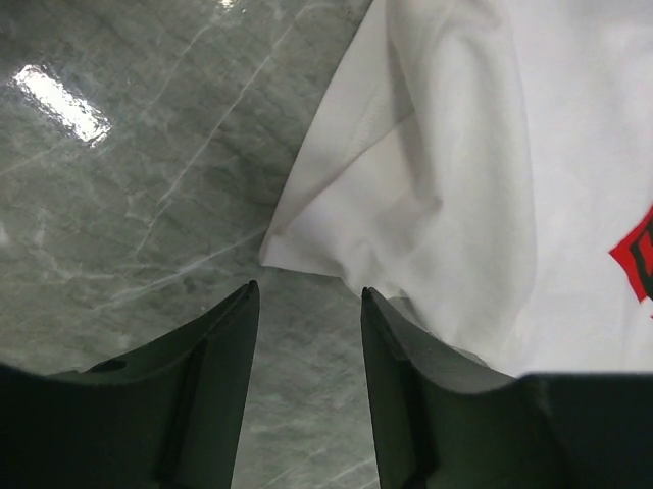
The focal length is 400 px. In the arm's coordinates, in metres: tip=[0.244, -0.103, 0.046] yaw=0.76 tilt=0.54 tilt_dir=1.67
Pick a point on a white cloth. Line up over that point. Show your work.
White cloth: at (413, 213)
Spot straight below the gripper: (282, 247)
Gap right in the image ≈ 0.067 m
Gap up in the image ≈ 0.009 m
Image right, in the arm's axes = (cos(yaw), sin(yaw)) = (cos(0.76), sin(0.76)) = (0.725, 0.689)
Image up, in the arm's axes = (-sin(yaw), cos(yaw)) = (-0.689, 0.725)
Move = gap right · image right + gap up · image up = 0.067 · (0.725, 0.689) + 0.009 · (-0.689, 0.725) = (0.042, 0.053) m
New position = tip + move = (0.244, -0.103) + (0.042, 0.053) = (0.286, -0.050) m
Length of the move = √(0.042² + 0.053²) = 0.068 m
Lined up before the move (within 0.02 m)? 0.068 ≥ 0.02, so no
